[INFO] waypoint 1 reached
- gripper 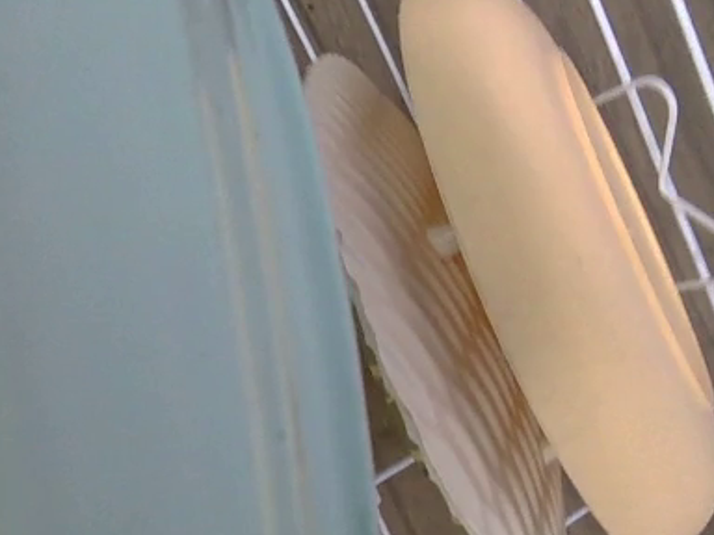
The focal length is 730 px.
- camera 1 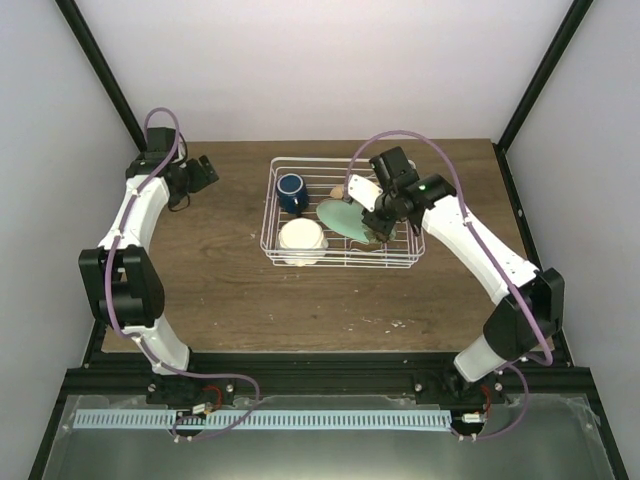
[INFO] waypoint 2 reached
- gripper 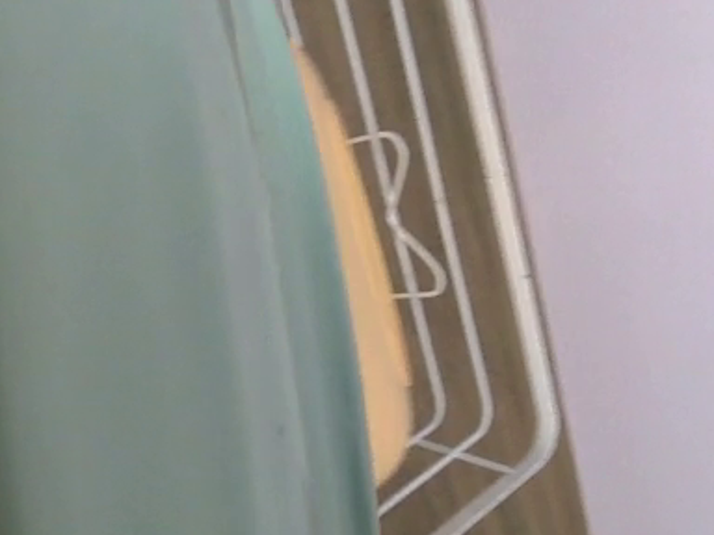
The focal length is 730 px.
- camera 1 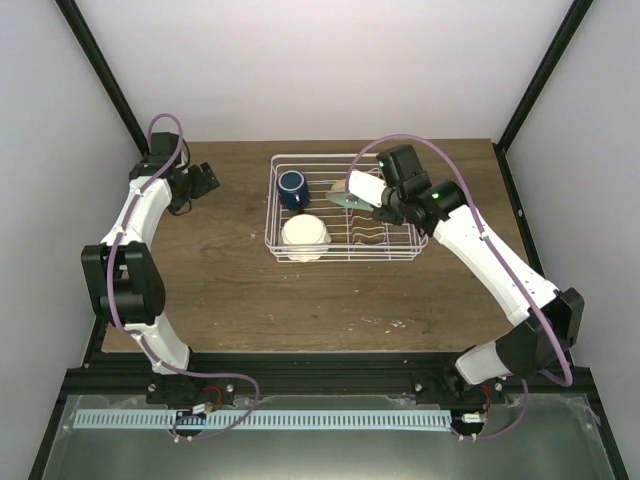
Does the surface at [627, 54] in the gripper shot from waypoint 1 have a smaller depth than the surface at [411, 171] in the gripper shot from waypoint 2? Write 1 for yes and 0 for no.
1
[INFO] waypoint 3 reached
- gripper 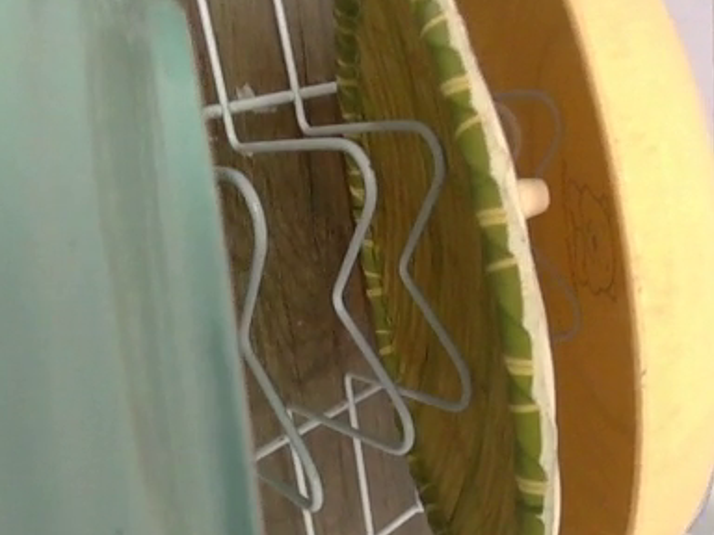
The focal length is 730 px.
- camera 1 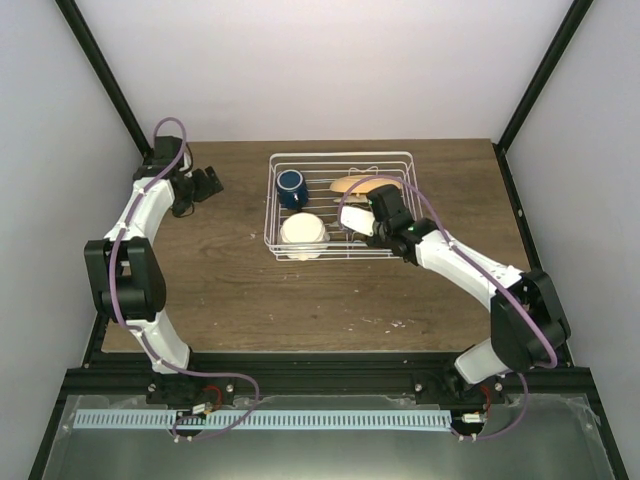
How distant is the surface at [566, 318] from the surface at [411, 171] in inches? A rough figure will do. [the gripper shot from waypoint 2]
7 inches
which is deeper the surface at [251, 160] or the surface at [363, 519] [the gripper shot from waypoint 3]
the surface at [363, 519]
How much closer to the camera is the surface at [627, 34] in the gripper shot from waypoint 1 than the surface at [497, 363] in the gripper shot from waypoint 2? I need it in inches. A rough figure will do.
6 inches
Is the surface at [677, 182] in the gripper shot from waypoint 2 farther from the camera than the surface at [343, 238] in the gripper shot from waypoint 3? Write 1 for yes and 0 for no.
1
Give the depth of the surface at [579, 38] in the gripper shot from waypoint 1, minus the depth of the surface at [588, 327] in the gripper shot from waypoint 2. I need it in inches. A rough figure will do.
-7 inches
